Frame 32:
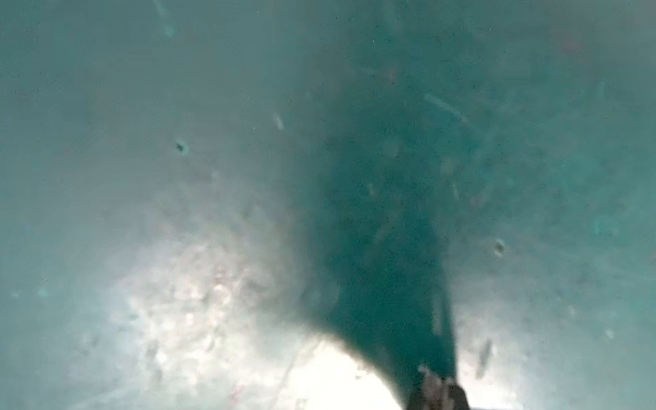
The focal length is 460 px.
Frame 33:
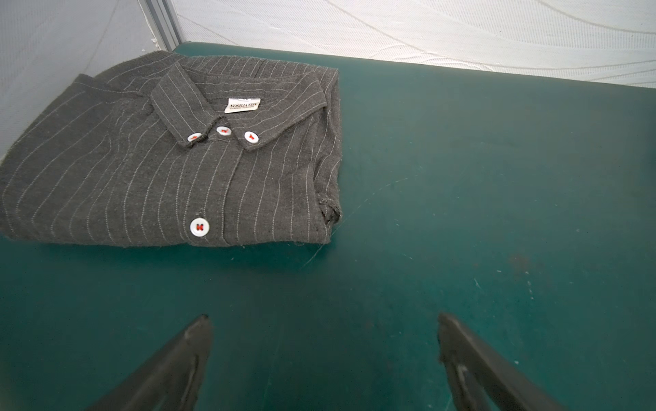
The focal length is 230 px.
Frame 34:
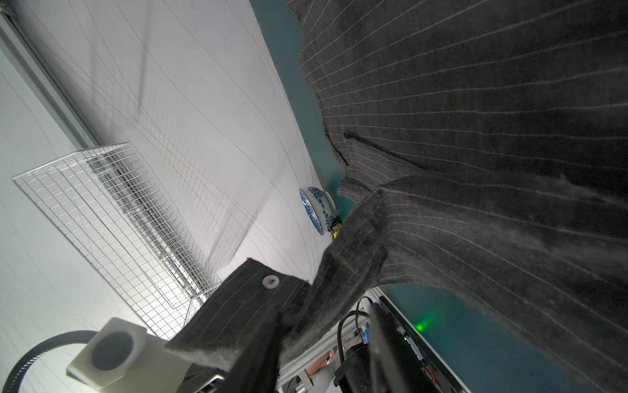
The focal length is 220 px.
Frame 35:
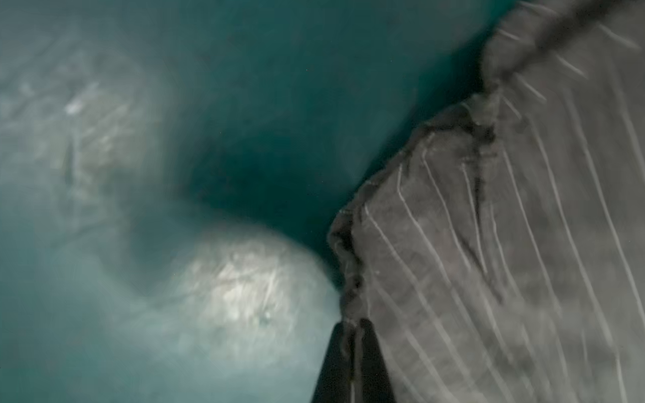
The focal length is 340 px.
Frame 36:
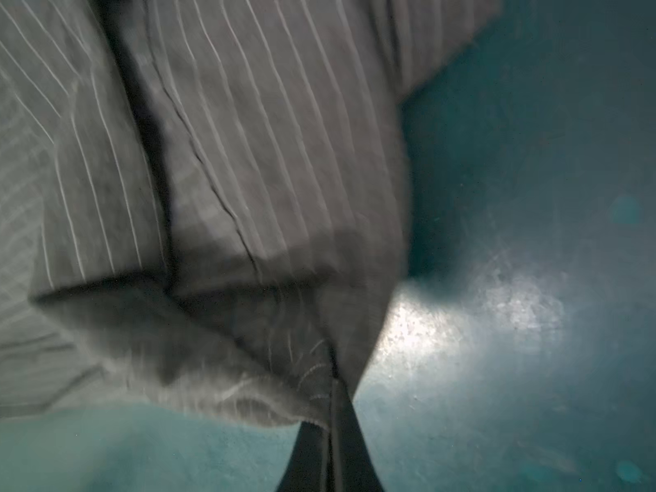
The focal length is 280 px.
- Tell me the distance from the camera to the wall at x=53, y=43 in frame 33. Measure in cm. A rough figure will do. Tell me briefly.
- About 24 centimetres from the camera.
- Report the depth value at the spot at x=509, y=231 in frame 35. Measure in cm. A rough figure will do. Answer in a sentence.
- It's roughly 11 centimetres from the lens.
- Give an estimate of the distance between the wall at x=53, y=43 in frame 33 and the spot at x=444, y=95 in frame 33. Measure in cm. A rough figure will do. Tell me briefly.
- Best guess: 45 centimetres.
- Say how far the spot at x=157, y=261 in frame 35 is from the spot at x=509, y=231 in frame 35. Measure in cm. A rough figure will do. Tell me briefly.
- Straight line: 11 centimetres.
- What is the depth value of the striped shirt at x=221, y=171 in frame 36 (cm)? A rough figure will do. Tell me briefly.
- Depth: 14 centimetres.
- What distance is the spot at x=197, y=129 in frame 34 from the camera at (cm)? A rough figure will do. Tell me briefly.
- 49 centimetres.
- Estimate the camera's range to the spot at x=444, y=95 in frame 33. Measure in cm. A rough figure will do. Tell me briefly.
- Approximately 31 centimetres.
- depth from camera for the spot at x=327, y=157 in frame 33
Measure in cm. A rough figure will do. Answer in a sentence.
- I'd estimate 21 centimetres.
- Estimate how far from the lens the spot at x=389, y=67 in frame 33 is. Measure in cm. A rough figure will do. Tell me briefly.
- Approximately 35 centimetres.
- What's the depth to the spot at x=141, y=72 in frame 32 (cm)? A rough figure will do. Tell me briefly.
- Depth: 9 centimetres.
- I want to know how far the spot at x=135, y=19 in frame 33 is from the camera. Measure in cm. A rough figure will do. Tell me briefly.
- 33 centimetres, roughly.
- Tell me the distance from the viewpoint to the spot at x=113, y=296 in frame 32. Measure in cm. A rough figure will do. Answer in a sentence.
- It's 10 centimetres away.
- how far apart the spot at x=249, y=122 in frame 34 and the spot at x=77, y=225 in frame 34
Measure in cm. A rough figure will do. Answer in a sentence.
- It comes to 39 centimetres.
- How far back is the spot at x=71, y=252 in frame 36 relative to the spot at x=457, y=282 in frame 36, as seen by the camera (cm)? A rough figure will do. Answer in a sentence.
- The spot at x=71, y=252 in frame 36 is 2 centimetres farther back.
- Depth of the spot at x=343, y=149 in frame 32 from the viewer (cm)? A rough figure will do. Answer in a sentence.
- Its depth is about 9 centimetres.
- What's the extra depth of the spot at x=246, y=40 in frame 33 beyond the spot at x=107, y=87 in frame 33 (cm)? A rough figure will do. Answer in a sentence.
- Depth difference is 14 centimetres.
